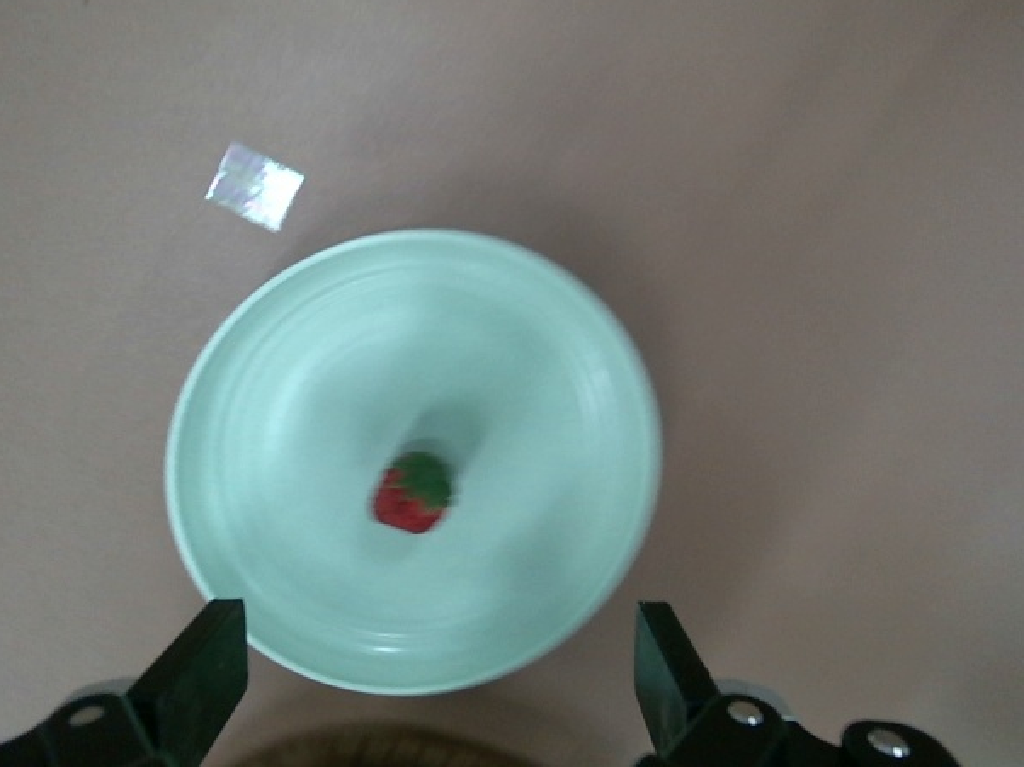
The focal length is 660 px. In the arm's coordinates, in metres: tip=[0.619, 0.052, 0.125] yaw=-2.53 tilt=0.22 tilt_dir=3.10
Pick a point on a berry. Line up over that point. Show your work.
Berry: at (415, 490)
Going straight down, the gripper lands at: (412, 459)
Offset right in the image ≈ 0.000 m
Offset up in the image ≈ -0.009 m
Image right, in the arm's axes = (cos(yaw), sin(yaw)) = (cos(-2.53), sin(-2.53)) = (-0.819, -0.574)
Image up, in the arm's axes = (-sin(yaw), cos(yaw)) = (0.574, -0.819)
Move = offset right × image right + offset up × image up = 0.000 × (-0.819, -0.574) + (-0.009) × (0.574, -0.819) = (-0.005, 0.007) m
Target = tip + move = (0.619, 0.052) + (-0.005, 0.007) = (0.614, 0.059) m
Length of the move = √((-0.005)² + 0.007²) = 0.009 m
Lined up before moving (within 0.02 m)? 0.009 < 0.02, so yes
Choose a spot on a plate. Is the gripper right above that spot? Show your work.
Plate: at (276, 376)
Going straight down, the gripper lands at: (412, 459)
Offset right in the image ≈ -0.053 m
Offset up in the image ≈ 0.036 m
Image right, in the arm's axes = (cos(yaw), sin(yaw)) = (cos(-2.53), sin(-2.53)) = (-0.819, -0.574)
Image up, in the arm's axes = (-sin(yaw), cos(yaw)) = (0.574, -0.819)
Move = offset right × image right + offset up × image up = -0.053 × (-0.819, -0.574) + 0.036 × (0.574, -0.819) = (0.064, 0.001) m
Target = tip + move = (0.619, 0.052) + (0.064, 0.001) = (0.683, 0.053) m
Length of the move = √(0.064² + 0.001²) = 0.064 m
Lined up (within 0.02 m)? 0.064 ≥ 0.02, so no
